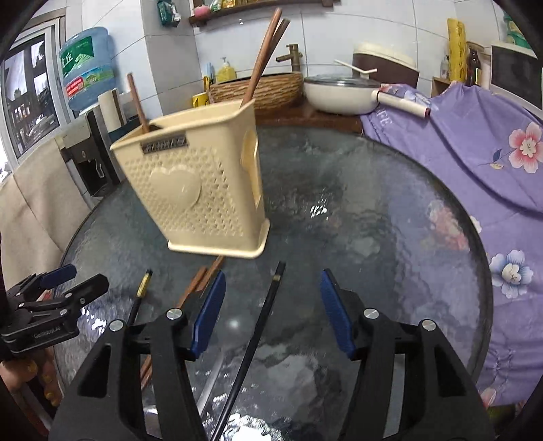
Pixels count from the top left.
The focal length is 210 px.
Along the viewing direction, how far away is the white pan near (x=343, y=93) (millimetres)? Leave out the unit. 537
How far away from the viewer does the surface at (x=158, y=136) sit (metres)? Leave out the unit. 0.142
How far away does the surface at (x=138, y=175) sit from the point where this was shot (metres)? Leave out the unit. 0.175
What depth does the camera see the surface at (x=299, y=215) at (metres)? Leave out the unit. 0.280
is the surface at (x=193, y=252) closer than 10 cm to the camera Nope.
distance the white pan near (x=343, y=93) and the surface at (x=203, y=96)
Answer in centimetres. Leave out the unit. 71.0
